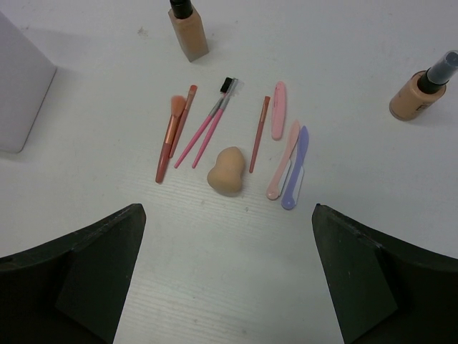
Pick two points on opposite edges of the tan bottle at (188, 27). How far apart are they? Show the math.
Actual size ~ 3.3 cm
Edge pixels: (176, 32), (201, 23)
Size in the image = sqrt((201 - 176)**2 + (32 - 23)**2) = 27 px
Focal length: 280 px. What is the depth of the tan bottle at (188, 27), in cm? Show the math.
Depth = focal length * actual size / size in the image = 280 * 3.3 / 27 = 34.2 cm
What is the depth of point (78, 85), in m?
0.400
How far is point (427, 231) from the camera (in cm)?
30.4
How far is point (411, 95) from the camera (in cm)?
30.1
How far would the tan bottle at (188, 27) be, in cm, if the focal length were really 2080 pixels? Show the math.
Depth = focal length * actual size / size in the image = 2080 * 3.3 / 27 = 254.2 cm
